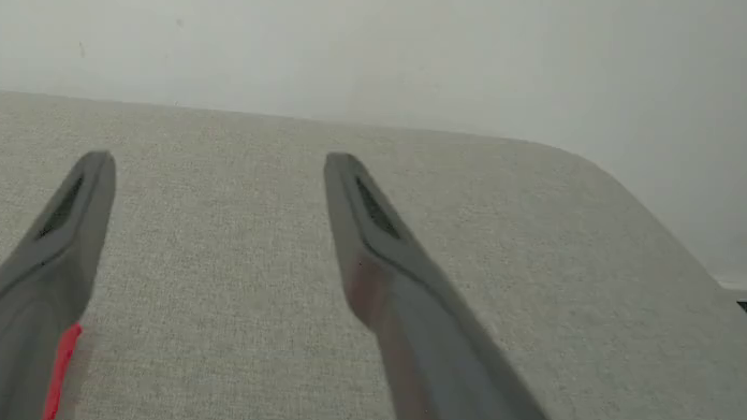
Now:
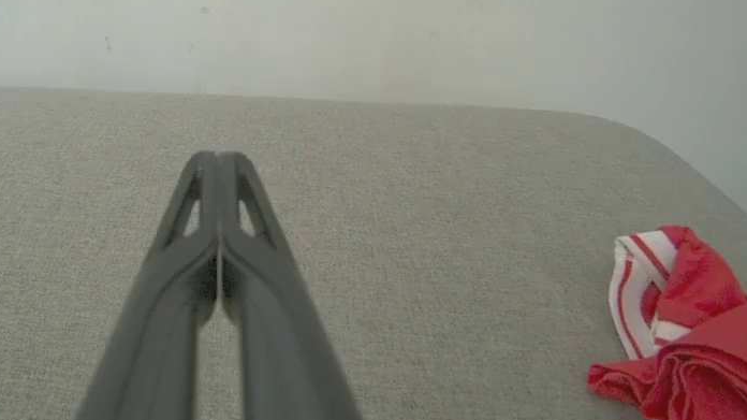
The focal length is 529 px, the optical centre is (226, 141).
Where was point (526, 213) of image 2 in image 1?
[473, 242]
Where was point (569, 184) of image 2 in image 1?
[517, 215]
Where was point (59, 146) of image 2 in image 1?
[24, 156]
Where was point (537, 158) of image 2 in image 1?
[489, 187]
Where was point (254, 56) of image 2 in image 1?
[227, 69]
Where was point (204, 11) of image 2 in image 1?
[179, 22]
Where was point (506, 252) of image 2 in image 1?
[450, 282]
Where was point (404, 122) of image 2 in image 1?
[365, 146]
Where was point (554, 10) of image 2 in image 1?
[518, 40]
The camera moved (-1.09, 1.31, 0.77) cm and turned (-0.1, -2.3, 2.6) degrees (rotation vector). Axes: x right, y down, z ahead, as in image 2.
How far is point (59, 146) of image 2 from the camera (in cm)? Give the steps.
Same point in image 1: (24, 156)
Lens distortion: small
With the camera's turn undone = (24, 156) rotated by (0.1, 2.3, -2.6) degrees = (49, 163)
Shift in y = 163 - 146 = 17 px
Pixels from centre = 163 - 141 = 22 px
Depth = (focal length * move down - pixels from centre * move ahead) / shift = (529 * 1.31 - 22 * 0.77) / 17 = (692.99 - 16.94) / 17 = 676.05 / 17 = 39.8 cm
